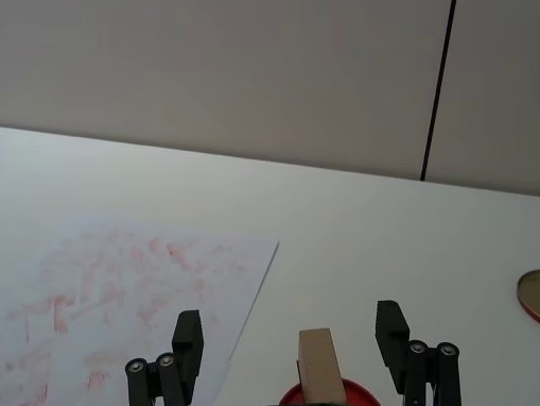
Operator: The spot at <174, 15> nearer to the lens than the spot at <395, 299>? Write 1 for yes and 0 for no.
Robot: 0
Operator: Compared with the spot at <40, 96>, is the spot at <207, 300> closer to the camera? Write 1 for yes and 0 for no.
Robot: 1
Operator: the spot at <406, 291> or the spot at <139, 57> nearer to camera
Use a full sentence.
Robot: In the comparison between the spot at <406, 291> and the spot at <139, 57>, the closer to the camera is the spot at <406, 291>.
